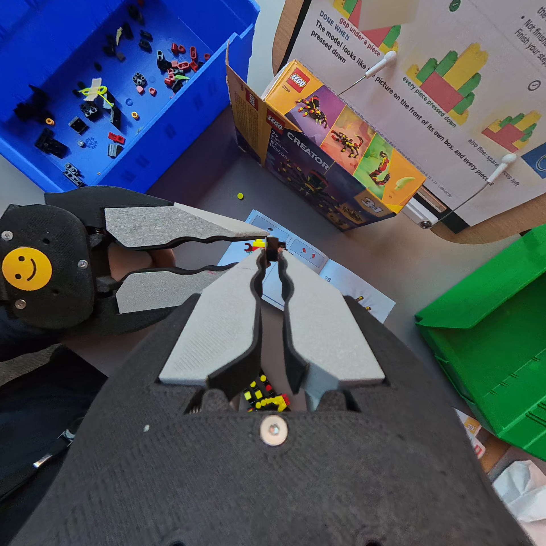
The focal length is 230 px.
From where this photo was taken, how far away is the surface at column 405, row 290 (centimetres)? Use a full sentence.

Along the camera's viewing axis, the surface at column 405, row 290 is 36.2 cm out.

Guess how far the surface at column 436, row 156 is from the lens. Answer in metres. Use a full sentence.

The estimated depth of the surface at column 436, row 156 from the camera is 0.243 m.

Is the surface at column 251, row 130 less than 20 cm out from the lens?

no

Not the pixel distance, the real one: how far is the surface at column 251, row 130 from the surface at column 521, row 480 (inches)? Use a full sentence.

The distance from the surface at column 251, row 130 to the surface at column 521, row 480 is 24.2 in.

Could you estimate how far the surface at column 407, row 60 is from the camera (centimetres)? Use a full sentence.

Looking through the camera, the surface at column 407, row 60 is about 20.3 cm away.

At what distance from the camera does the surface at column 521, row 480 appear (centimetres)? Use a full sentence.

The z-distance from the camera to the surface at column 521, row 480 is 33.7 cm.

